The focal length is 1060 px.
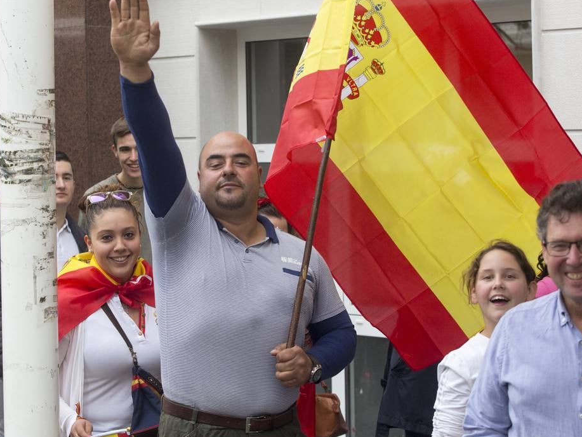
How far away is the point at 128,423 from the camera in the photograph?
4.58 metres

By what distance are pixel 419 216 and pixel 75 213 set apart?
3.56 meters

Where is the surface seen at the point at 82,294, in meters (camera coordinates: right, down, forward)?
(-0.91, 0.33, 4.61)

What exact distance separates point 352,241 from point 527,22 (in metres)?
2.26

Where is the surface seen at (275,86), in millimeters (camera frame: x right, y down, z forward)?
(-106, -880, 7067)

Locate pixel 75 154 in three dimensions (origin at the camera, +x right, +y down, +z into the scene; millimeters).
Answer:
(-1465, -438, 7192)

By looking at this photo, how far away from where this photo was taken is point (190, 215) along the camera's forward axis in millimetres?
3767

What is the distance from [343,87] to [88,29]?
10.4ft

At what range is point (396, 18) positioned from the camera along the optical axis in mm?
4433

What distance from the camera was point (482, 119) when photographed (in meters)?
4.54

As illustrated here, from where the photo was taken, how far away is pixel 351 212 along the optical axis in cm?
442

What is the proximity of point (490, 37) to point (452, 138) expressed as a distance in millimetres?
454

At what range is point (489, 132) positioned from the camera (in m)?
4.52

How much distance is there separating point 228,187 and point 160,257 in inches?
14.4

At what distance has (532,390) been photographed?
9.99 feet

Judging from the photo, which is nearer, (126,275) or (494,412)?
(494,412)

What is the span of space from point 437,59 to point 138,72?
160 centimetres

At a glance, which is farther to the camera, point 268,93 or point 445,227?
point 268,93

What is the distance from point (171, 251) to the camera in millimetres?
3778

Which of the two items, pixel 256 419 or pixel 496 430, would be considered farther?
pixel 256 419

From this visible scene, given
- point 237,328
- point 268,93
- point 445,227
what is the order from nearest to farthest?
point 237,328 < point 445,227 < point 268,93

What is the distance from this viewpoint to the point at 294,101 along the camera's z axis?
415 cm

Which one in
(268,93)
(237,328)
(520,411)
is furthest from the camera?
(268,93)
